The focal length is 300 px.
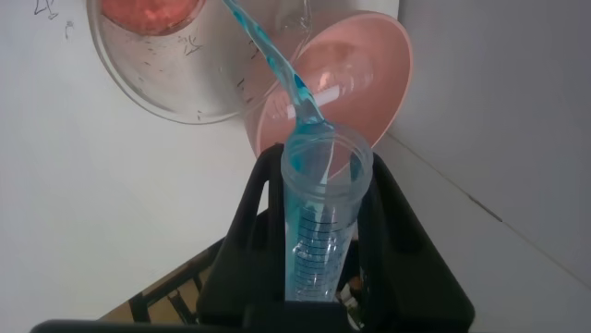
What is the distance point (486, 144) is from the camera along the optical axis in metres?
0.307

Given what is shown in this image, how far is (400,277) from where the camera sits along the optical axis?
0.233ft

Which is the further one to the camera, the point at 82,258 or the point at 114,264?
the point at 114,264

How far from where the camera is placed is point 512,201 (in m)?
0.318

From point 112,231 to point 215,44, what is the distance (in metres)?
0.194

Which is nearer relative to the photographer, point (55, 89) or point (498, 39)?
point (55, 89)

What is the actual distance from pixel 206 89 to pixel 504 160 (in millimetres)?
293

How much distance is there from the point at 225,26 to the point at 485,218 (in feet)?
1.189

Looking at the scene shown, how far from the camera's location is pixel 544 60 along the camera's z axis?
218 mm

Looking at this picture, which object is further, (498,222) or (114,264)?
(498,222)

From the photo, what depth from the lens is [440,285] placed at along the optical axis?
0.069 m

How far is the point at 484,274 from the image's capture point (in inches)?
16.67

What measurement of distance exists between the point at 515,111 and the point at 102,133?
33.6 centimetres

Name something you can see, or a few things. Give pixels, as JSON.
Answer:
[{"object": "blue tube", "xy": [319, 222]}]

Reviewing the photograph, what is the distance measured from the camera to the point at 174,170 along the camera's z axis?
0.894 ft

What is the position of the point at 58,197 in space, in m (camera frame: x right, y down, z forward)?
(-0.179, 0.021, 0.226)

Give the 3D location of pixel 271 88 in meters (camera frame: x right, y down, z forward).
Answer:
(-0.014, -0.050, 0.184)

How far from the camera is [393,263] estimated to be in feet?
0.245
